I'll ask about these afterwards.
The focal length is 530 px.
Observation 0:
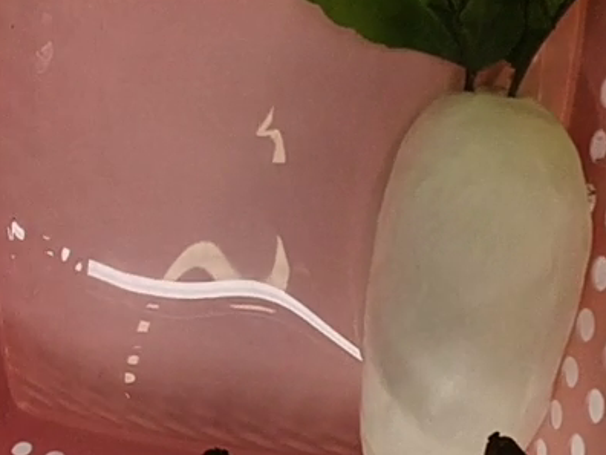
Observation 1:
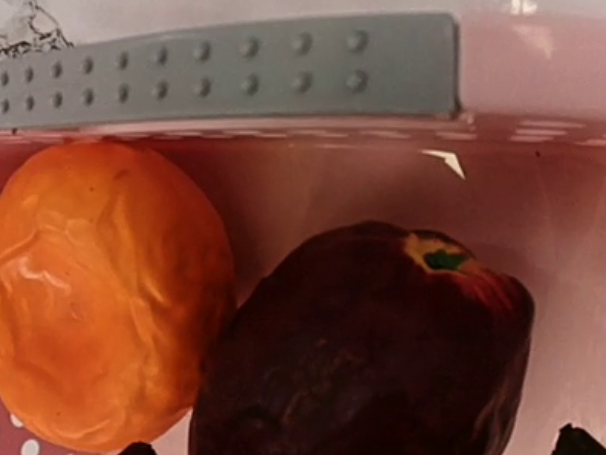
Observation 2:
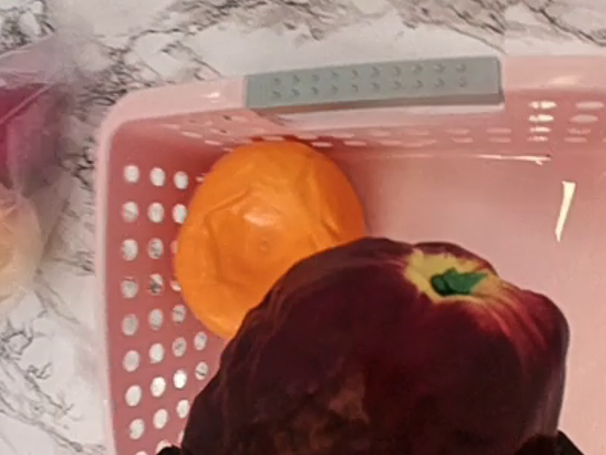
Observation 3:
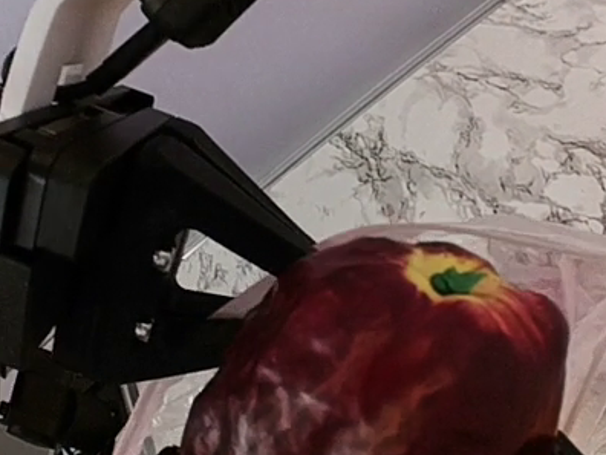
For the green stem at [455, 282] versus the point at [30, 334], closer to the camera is the green stem at [455, 282].
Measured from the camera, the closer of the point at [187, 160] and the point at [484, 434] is the point at [484, 434].
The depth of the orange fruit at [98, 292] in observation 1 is 11.0 cm.
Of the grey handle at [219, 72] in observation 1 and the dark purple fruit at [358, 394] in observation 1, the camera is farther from the dark purple fruit.
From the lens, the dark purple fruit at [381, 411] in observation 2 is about 6.9 cm away.
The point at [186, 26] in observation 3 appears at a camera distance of 11.1 cm.
